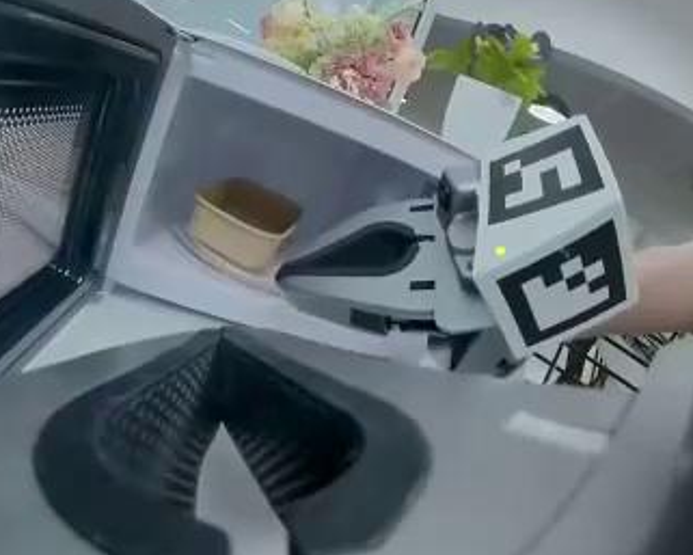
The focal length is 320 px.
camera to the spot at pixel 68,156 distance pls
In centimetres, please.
12.5cm

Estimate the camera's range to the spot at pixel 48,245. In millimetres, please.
146mm

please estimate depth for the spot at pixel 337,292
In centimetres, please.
20.1cm

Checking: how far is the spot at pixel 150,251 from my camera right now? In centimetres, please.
27.6cm

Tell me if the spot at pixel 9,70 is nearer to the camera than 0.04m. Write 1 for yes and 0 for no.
0

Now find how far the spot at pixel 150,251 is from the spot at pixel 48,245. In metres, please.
0.130m

